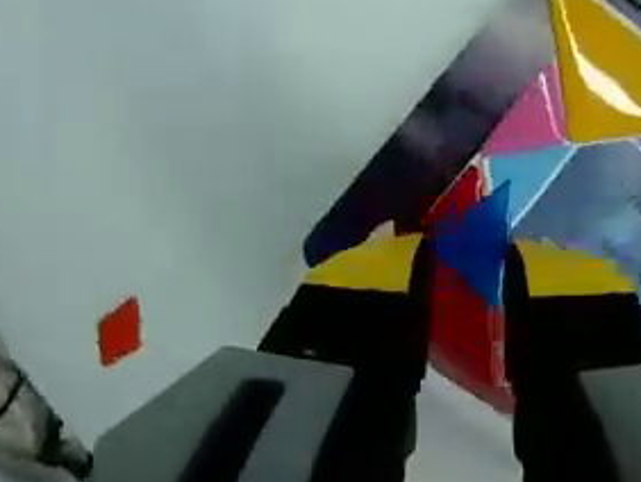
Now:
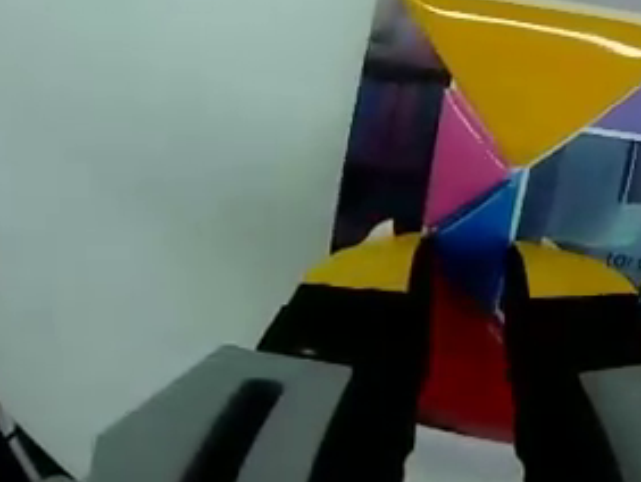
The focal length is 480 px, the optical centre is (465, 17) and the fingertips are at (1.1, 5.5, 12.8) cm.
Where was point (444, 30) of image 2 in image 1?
[568, 19]
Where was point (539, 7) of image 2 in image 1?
[640, 38]
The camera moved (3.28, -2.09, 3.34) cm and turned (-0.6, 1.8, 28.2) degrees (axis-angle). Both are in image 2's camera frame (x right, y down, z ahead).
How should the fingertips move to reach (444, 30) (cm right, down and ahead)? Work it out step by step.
Same point in image 1: (568, 19)
Lens distortion: small
Without the rotation = (568, 19) rotated by (0.6, -1.8, -28.2) degrees = (541, -31)
Parallax in x = 541 - 444 = 97 px
Pixels from centre = 541 - 465 = 76 px
Depth = (focal length * move right - pixels from centre * move ahead) / parallax = (480 * 3.28 - 76 * 3.34) / 97 = (1574.4 - 253.84) / 97 = 1320.56 / 97 = 13.6 cm
Right of the camera = (x - centre x) * depth / focal length = (444 - 465) * 13.6 / 480 = -0.6 cm
Down from the camera = (y - centre y) * depth / focal length = (30 - 17) * 13.6 / 480 = 0.4 cm
From the fingertips = (right, down, depth) - fingertips = (-0.6, 0.4, 13.6) - (1.1, 5.5, 12.8) = (-1.7, -5.1, 0.8) cm
Between the fingers? no
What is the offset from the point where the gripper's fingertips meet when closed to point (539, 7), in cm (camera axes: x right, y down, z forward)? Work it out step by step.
Same point in image 1: (640, 38)
Lens distortion: too large to triangulate
Depth ≈ 13.3 cm
Right of the camera = (x - centre x) * depth / focal length = (539 - 465) * 13.3 / 480 = 2.1 cm
Down from the camera = (y - centre y) * depth / focal length = (7 - 17) * 13.3 / 480 = -0.3 cm
From the fingertips = (right, down, depth) - fingertips = (2.1, -0.3, 13.3) - (1.1, 5.5, 12.8) = (1.0, -5.8, 0.5) cm
Between the fingers? no
